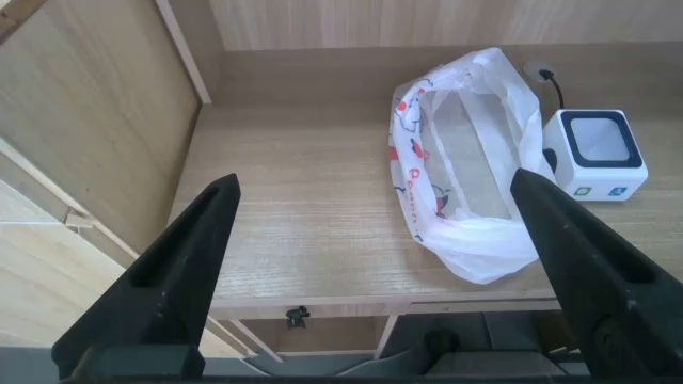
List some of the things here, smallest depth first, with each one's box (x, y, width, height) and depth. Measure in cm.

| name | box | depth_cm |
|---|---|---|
| white cube device | [543, 110, 105, 92] | 45.1 |
| white plastic bag | [390, 48, 165, 236] | 54.5 |
| wooden drawer | [220, 316, 177, 46] | 96.5 |

